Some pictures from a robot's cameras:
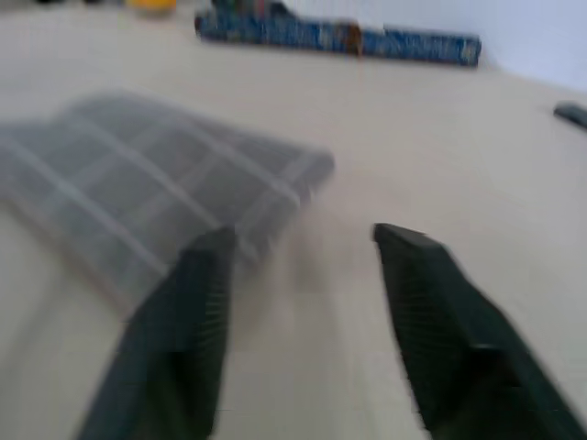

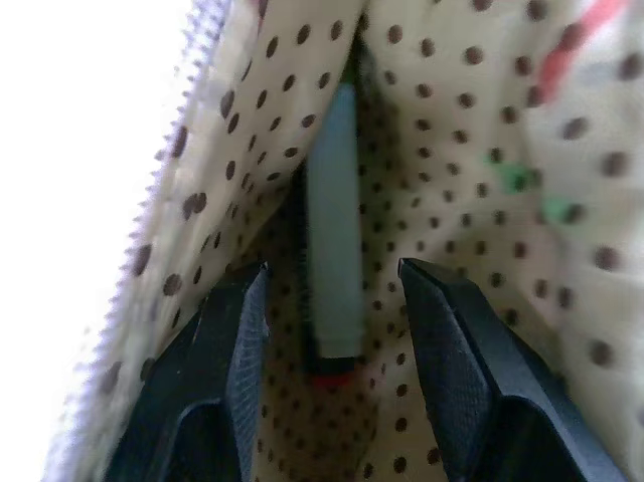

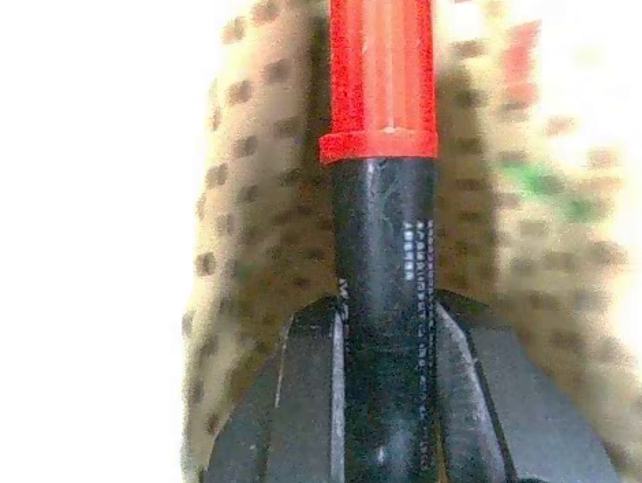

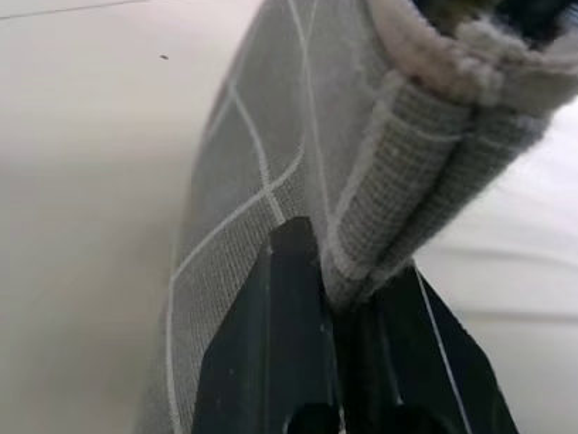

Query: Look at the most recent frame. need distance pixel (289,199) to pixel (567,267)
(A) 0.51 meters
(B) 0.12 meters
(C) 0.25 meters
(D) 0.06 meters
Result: (C)
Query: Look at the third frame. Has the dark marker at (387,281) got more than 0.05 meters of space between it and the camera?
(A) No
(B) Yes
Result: (B)
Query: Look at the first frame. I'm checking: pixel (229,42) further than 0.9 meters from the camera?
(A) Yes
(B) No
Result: (B)
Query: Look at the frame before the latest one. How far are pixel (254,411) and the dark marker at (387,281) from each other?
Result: 0.03 meters
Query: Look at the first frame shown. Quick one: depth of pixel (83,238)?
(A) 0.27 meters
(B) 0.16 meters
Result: (B)
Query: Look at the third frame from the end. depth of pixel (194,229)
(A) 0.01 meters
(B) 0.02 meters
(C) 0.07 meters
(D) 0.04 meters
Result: (C)
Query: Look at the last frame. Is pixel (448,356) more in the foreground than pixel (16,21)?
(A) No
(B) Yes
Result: (B)
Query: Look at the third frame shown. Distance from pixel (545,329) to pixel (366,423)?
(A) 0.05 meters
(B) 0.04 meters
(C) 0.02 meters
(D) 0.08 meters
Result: (B)
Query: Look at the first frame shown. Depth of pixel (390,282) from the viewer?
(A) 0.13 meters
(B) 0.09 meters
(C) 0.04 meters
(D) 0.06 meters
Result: (B)
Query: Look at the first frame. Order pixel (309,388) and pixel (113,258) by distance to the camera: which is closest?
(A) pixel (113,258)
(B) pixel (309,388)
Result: (B)
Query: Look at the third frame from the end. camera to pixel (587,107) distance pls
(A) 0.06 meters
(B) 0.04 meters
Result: (A)
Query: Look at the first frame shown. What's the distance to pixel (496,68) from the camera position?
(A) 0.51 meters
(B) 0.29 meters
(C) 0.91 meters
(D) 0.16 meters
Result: (A)
